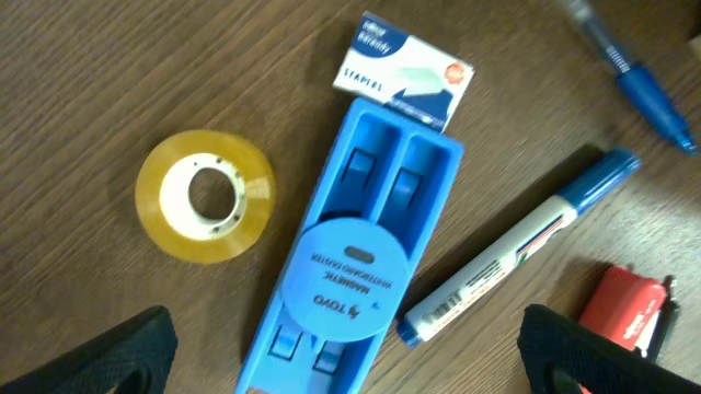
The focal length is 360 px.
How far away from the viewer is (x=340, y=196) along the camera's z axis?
16.1cm

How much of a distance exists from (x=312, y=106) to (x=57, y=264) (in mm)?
140

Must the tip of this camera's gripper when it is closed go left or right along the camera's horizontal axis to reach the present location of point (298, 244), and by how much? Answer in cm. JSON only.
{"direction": "left", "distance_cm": 2.0}

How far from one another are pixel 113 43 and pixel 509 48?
0.178 meters

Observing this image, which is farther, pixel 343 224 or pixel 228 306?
pixel 228 306

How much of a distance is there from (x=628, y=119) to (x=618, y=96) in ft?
0.042

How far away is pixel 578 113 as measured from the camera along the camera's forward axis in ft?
0.570

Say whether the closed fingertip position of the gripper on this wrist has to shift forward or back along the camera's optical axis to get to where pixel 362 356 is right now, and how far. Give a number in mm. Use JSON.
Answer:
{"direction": "forward", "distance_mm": 64}

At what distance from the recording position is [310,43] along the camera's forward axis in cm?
15.9

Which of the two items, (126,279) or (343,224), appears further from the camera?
(126,279)

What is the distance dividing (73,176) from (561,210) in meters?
0.224

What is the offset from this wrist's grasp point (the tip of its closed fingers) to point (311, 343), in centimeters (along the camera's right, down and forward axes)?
(-1.8, 3.5, 7.3)

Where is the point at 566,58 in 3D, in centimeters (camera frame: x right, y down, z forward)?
(10.4, -6.7, 16.9)

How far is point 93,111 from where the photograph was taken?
155 mm

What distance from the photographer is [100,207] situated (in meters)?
0.162

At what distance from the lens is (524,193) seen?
0.177 meters

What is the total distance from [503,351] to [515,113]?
12.5 centimetres

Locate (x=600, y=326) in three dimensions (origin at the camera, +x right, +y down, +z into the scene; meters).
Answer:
(0.123, 0.064, 0.174)

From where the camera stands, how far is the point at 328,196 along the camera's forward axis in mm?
160

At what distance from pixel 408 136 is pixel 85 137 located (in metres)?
0.142

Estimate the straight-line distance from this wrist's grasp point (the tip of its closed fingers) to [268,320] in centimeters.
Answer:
6.9

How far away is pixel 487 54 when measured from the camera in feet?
0.543

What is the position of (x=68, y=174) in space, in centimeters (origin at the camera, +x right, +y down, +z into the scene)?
(-12.7, -1.1, 15.9)

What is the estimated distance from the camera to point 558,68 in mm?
169
